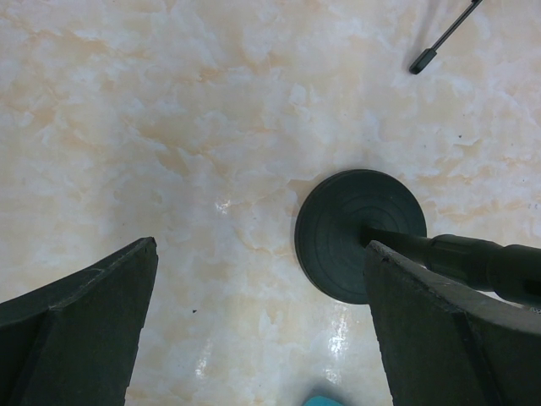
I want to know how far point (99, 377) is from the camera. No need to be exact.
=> Roughly 10 cm
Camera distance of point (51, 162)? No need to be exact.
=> Roughly 26 cm
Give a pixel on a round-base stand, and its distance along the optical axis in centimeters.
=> (352, 227), 29 cm
